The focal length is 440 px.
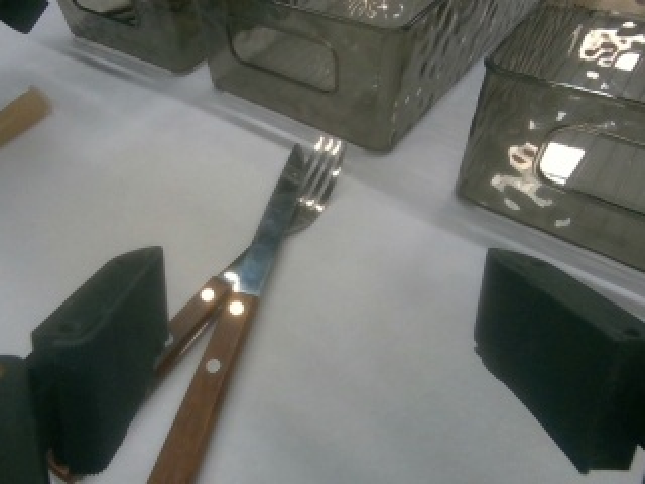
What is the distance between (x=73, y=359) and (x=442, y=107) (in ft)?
0.932

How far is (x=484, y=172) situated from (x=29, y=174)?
0.271 meters

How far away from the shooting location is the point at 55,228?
0.235 metres

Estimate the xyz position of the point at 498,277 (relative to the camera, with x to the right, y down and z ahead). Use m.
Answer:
(0.036, 0.007, 0.093)

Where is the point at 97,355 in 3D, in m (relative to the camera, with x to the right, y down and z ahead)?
(-0.035, 0.018, 0.065)

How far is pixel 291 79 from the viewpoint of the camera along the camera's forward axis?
26.7 centimetres

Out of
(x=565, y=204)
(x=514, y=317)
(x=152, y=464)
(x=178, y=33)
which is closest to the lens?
(x=514, y=317)

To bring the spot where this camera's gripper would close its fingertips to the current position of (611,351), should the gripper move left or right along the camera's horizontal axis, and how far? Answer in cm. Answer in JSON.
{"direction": "right", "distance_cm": 4.5}

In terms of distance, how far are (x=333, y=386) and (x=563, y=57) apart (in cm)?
29.8

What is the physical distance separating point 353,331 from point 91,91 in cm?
28.0

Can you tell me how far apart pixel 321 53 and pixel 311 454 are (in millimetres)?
197

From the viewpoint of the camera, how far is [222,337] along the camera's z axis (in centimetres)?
18.1

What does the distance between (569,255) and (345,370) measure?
0.123 metres

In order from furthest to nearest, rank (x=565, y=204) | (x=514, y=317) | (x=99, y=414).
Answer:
(x=565, y=204) > (x=514, y=317) > (x=99, y=414)

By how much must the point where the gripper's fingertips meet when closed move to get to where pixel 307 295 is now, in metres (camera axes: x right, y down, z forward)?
(-0.006, 0.019, 0.094)

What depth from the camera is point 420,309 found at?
0.662ft

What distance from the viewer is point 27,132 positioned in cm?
29.4

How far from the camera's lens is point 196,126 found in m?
0.293

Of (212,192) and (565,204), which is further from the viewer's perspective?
(212,192)

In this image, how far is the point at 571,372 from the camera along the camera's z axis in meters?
0.077

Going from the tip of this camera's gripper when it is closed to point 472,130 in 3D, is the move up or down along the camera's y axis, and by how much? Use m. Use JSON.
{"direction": "up", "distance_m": 0.059}

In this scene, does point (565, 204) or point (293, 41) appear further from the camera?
point (293, 41)

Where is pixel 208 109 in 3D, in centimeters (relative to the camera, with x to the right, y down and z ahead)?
(-8.1, -9.4, 30.5)

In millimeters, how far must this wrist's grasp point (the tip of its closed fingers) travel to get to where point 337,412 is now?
85

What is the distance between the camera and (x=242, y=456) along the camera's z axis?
0.529 ft

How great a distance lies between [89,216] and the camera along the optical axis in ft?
0.789

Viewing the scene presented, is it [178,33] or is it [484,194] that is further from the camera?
[178,33]
